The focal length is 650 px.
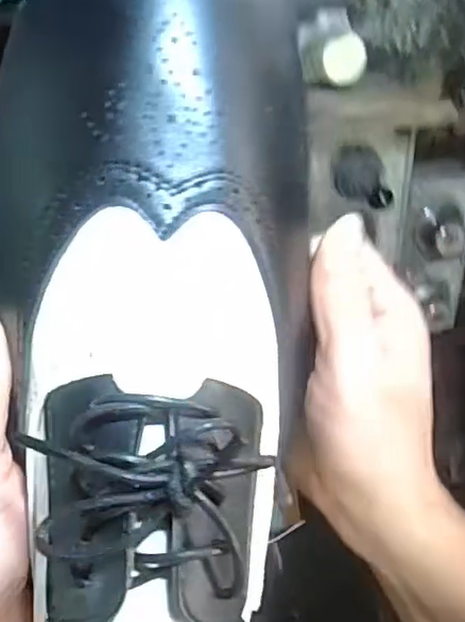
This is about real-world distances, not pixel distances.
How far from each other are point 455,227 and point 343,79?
6.89 inches

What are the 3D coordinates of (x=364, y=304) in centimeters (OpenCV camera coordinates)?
(5.0, -0.2, 25.1)

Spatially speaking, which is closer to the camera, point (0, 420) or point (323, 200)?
point (0, 420)

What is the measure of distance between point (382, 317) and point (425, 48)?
26.16 inches

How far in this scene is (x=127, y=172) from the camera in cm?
19.5

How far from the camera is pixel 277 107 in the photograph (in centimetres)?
22.0

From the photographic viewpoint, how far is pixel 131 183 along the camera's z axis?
0.639 feet

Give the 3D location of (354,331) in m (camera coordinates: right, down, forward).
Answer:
(0.045, 0.008, 0.246)

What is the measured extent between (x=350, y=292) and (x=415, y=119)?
35.6 cm

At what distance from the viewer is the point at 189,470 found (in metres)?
0.162

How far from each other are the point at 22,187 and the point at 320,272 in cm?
10.8

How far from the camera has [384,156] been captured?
2.043 ft

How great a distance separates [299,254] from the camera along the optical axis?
240 millimetres

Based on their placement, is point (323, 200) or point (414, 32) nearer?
point (323, 200)

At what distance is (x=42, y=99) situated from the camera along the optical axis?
217mm

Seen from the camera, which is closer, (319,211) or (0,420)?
(0,420)

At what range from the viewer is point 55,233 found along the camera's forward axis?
201 millimetres

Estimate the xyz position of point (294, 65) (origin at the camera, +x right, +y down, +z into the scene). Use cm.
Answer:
(2.0, -7.8, 22.2)

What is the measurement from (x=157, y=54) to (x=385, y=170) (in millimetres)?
453

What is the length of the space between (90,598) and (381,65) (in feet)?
2.576

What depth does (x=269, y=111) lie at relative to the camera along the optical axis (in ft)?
0.720

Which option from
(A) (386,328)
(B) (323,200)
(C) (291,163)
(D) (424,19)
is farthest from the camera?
(D) (424,19)

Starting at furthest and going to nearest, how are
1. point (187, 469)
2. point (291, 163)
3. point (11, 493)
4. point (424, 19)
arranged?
point (424, 19), point (291, 163), point (11, 493), point (187, 469)
